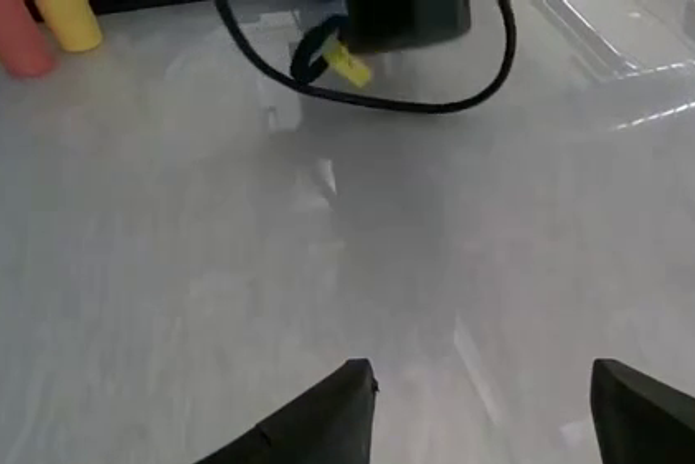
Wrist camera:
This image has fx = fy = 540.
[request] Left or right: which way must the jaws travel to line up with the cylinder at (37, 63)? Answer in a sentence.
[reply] For alignment with the cylinder at (37, 63), the direction of travel is left.
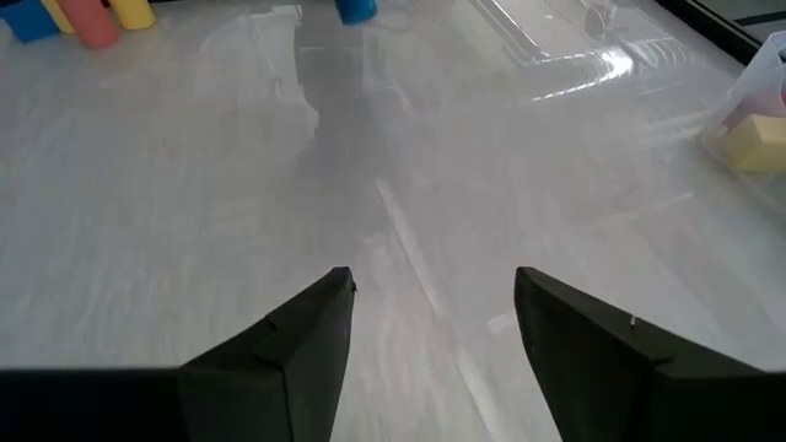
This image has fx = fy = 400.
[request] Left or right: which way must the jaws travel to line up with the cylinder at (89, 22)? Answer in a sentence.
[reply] For alignment with the cylinder at (89, 22), the direction of travel is left.
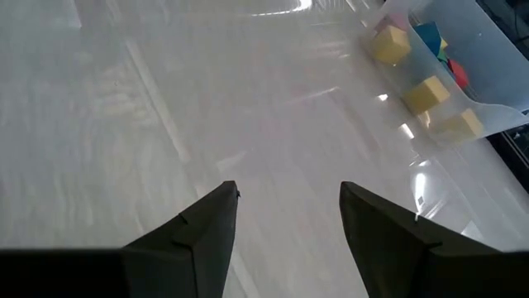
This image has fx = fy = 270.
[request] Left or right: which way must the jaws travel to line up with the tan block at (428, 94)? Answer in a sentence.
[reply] For alignment with the tan block at (428, 94), the direction of travel is right.
